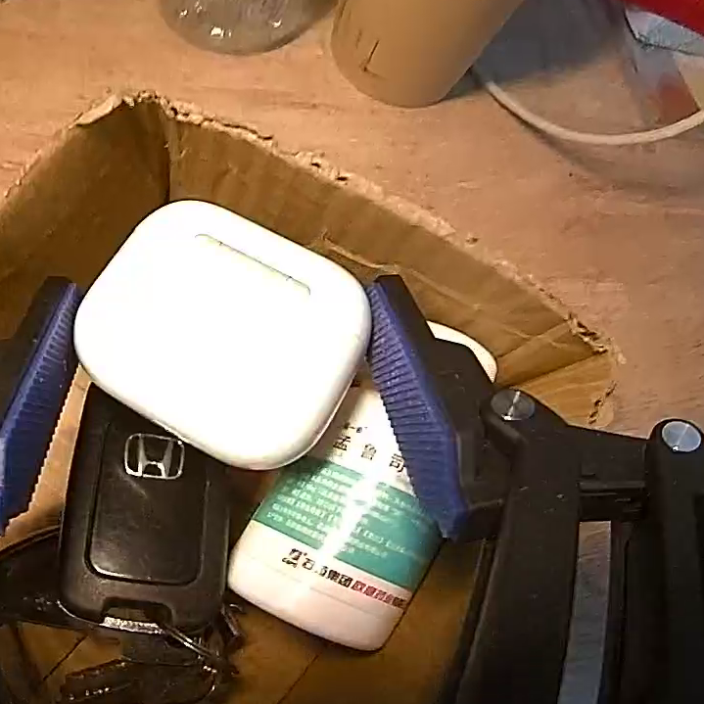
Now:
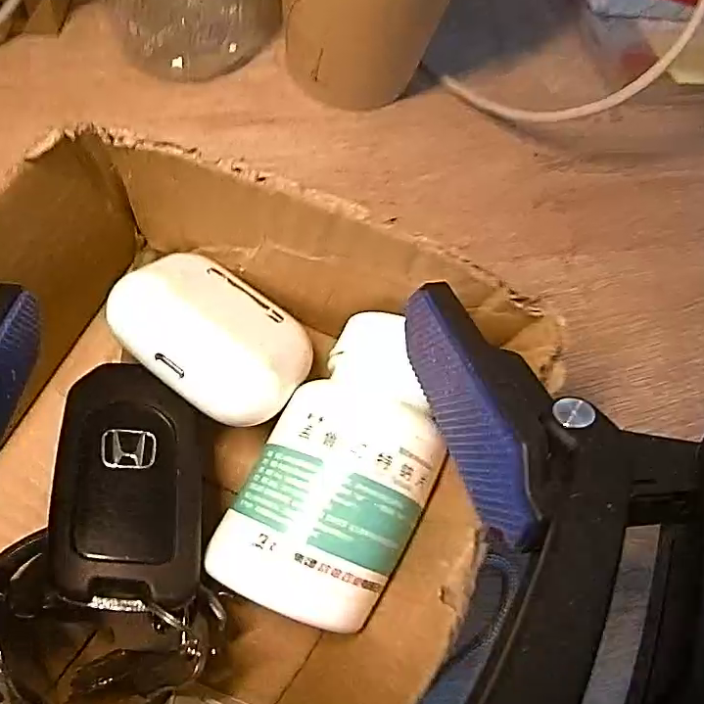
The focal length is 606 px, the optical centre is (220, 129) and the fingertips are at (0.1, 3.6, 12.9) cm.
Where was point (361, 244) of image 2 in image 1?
[433, 258]
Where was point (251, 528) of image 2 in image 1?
[281, 543]
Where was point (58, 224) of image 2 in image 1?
[97, 198]
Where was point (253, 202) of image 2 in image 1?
[324, 199]
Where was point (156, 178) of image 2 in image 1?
[215, 160]
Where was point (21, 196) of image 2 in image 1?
[65, 164]
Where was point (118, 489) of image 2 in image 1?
[141, 500]
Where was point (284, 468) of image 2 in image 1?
[319, 481]
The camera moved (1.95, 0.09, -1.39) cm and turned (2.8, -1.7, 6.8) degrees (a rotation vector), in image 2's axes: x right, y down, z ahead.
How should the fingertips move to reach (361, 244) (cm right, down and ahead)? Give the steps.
Match in image 1: (433, 258)
Lens distortion: large, but it has little effect on this depth
With the camera's turn undone = (433, 258) rotated by (-2.8, 1.7, -6.8) degrees = (472, 263)
Shift in x = 472 - 361 = 111 px
Pixels from centre = 472 - 220 = 252 px
Depth = (focal length · move right - pixels from centre · move ahead) / shift = (606 · 1.95 - 252 · (-1.39)) / 111 = (1181.7 - (-350.28)) / 111 = 1531.98 / 111 = 13.8 cm
Right of the camera = (x - centre x) · depth / focal length = (361 - 220) · 13.8 / 606 = 3.2 cm
Down from the camera = (y - centre y) · depth / focal length = (244 - 129) · 13.8 / 606 = 2.6 cm
Offset = (right, down, depth) - fingertips = (3.2, 2.6, 13.8) - (0.1, 3.6, 12.9) = (3.1, -1.0, 0.9) cm
If I closed now, would that point be between the fingertips? maybe
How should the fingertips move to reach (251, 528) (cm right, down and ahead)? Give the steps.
Match in image 1: (281, 543)
Lens distortion: too large to triangulate
Depth ≈ 11.0 cm
Right of the camera ≈ 0.7 cm
Down from the camera ≈ 8.6 cm
Offset = (right, down, depth) - fingertips = (0.7, 8.6, 11.0) - (0.1, 3.6, 12.9) = (0.6, 5.0, -1.9) cm
If I closed now, would that point be between the fingertips? no
